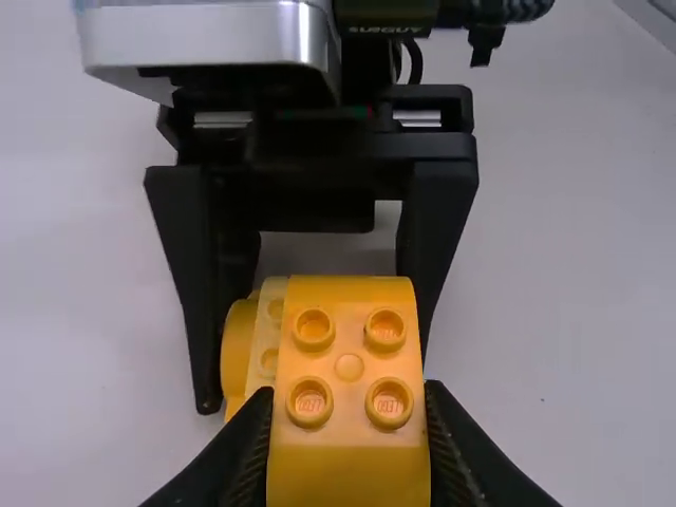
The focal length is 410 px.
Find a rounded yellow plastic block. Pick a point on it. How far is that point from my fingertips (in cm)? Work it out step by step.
Where the fingertips would meet: pixel (349, 407), depth ≈ 9.5 cm
Rounded yellow plastic block: pixel (349, 435), depth ≈ 8.3 cm
Ahead = object depth - fingertip depth = 8.3 - 9.5 = -1.2 cm
Right of the fingertips ≈ 0.0 cm
Down from the fingertips ≈ 0.2 cm
Total distance = √(ahead² + right² + down²) = √((-1.2)² + 0.0² + 0.2²) = 1.2 cm
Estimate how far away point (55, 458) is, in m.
0.136
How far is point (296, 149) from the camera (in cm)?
12.0
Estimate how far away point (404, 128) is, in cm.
12.7
